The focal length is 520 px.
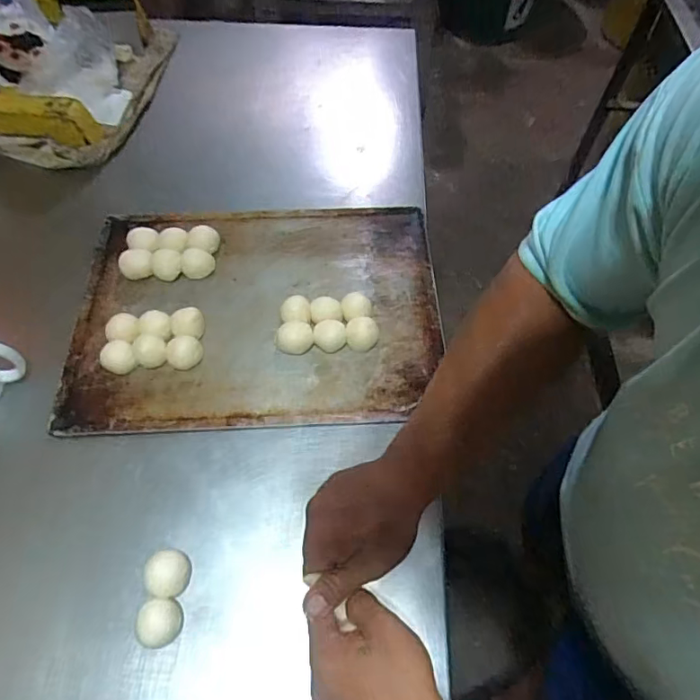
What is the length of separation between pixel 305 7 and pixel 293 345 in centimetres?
157.0

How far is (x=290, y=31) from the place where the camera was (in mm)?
979

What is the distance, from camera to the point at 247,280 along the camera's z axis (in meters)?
0.69

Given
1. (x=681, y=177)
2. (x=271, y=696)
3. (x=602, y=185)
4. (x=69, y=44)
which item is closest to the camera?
(x=681, y=177)

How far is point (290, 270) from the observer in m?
0.70

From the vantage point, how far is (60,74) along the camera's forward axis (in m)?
0.81

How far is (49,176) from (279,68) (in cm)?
42.9

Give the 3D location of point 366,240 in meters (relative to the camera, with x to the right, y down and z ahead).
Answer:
(0.023, -0.156, 0.730)

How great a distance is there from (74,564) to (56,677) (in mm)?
94

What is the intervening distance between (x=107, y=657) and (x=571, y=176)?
1.84 meters

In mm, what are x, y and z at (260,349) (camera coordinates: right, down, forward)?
(-110, -1, 638)

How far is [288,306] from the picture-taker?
0.63 meters

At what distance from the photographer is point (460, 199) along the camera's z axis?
1.95m

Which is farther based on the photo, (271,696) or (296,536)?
(296,536)

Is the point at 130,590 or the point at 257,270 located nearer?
the point at 130,590

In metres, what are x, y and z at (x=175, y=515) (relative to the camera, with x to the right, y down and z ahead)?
(-0.180, 0.170, 0.544)

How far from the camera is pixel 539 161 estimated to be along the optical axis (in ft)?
5.88

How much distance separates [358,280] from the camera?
0.69 metres

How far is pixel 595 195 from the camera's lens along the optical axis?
0.36 m

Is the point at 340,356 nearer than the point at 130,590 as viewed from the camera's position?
No

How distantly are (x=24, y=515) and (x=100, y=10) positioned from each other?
0.80 m

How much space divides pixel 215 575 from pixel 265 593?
0.05 metres

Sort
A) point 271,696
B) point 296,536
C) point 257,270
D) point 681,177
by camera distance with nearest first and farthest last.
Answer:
point 681,177
point 271,696
point 296,536
point 257,270
